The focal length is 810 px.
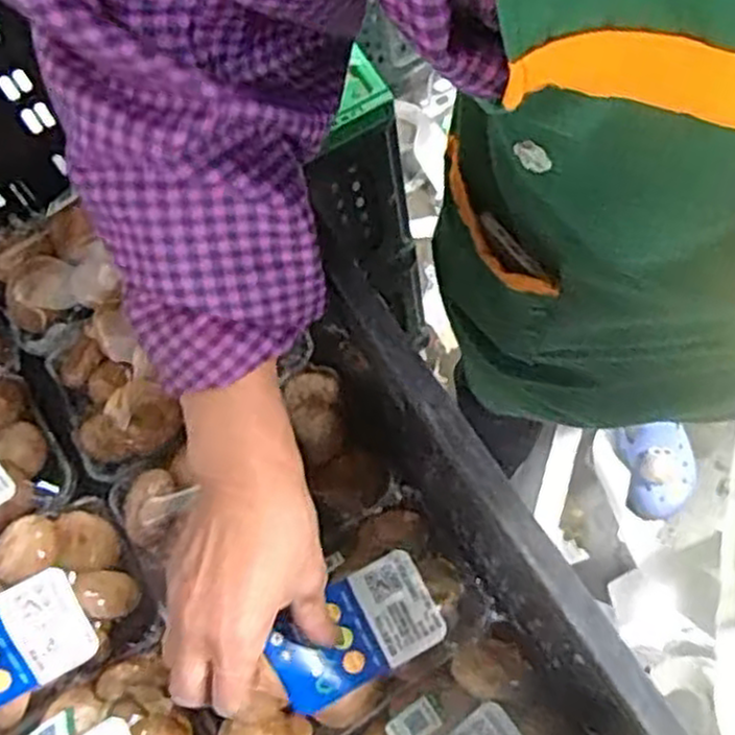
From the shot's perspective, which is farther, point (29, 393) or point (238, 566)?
point (29, 393)

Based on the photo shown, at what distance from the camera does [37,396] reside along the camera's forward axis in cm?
62.5

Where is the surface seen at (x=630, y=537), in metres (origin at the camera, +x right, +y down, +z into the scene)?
(0.339, 0.219, 1.007)

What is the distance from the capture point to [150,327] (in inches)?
15.26

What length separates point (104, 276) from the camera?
2.066 ft

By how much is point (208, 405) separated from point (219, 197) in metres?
0.106

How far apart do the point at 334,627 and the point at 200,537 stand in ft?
0.349

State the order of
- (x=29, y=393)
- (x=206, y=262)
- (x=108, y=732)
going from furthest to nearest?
1. (x=29, y=393)
2. (x=108, y=732)
3. (x=206, y=262)

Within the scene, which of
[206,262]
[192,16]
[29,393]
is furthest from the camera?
[29,393]

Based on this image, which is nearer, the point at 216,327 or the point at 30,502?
the point at 216,327

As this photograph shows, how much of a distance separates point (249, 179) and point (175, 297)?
0.211 feet

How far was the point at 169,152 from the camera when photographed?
1.074 feet

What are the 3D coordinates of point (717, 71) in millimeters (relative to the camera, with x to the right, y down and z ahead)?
(97, -82, 215)

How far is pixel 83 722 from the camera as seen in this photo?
20.33 inches

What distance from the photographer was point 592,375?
62.3 centimetres

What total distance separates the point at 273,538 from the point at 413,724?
0.158m

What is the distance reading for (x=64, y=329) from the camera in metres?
0.627

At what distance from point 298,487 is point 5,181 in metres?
0.378

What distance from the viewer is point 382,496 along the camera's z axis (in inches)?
21.90

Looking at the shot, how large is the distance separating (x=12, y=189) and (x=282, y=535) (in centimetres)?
39.1

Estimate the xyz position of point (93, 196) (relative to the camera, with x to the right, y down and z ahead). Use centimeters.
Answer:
(-11.7, -7.4, 36.7)

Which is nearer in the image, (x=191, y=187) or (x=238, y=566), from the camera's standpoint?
(x=191, y=187)

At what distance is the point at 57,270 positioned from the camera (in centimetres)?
62.5
